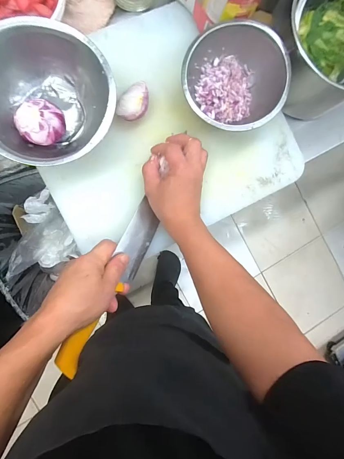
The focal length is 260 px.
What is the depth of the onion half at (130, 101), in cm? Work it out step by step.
Edges: (135, 83), (135, 120)
Actual size ≈ 5.5 cm
Size in pixels = 120 - 83 = 37 px
Depth = focal length * actual size / size in pixels = 260 * 5.5 / 37 = 38.6 cm
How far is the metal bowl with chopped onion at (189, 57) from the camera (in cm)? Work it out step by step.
Edges: (235, 21), (235, 131)
Actual size ≈ 16.1 cm
Size in pixels = 131 - 21 = 110 px
Depth = focal length * actual size / size in pixels = 260 * 16.1 / 110 = 38.1 cm
